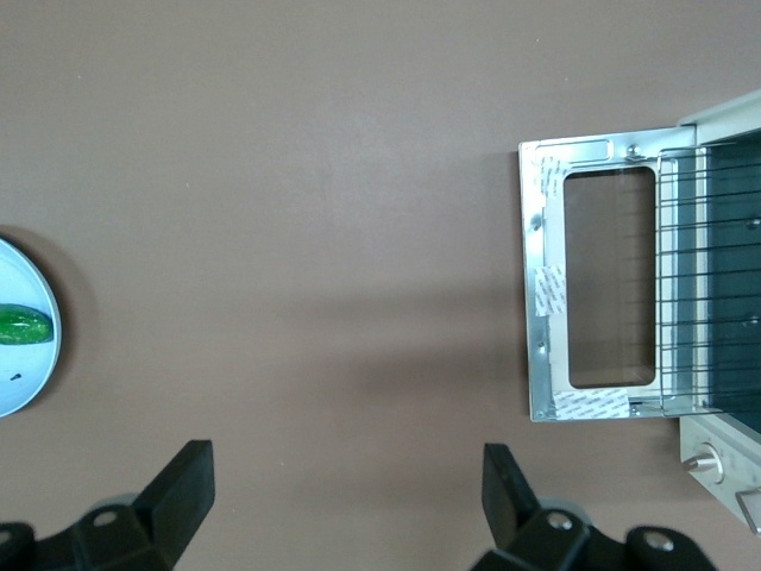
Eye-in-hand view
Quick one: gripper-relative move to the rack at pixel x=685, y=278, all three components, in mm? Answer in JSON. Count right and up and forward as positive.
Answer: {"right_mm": 308, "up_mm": 22, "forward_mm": 307}
